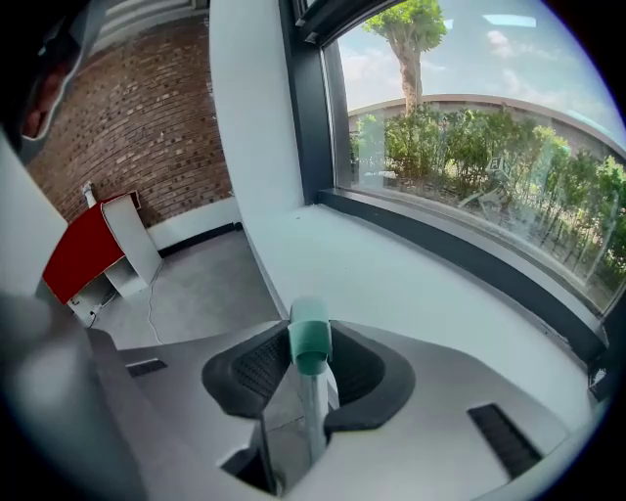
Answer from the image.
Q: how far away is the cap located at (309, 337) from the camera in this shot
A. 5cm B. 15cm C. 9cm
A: C
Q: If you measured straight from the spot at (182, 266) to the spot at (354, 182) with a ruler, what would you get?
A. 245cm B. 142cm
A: B
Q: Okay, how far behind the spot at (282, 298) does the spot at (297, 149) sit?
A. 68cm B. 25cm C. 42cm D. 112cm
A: B
